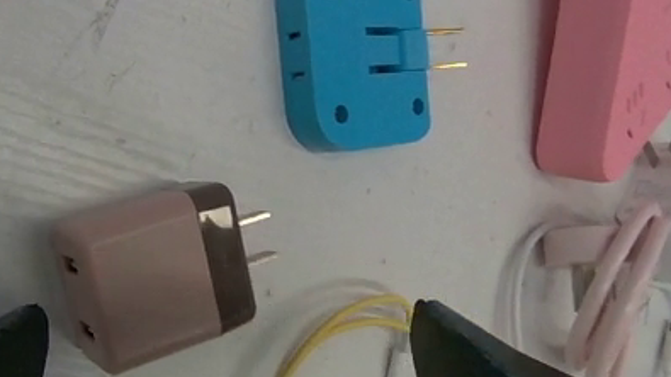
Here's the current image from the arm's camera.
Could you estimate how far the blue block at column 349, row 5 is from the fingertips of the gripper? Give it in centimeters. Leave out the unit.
11.3
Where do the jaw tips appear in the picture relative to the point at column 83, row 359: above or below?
above
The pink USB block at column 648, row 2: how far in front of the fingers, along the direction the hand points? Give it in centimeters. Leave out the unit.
16.1
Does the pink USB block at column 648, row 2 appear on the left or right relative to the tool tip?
right
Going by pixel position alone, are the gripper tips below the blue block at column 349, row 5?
yes
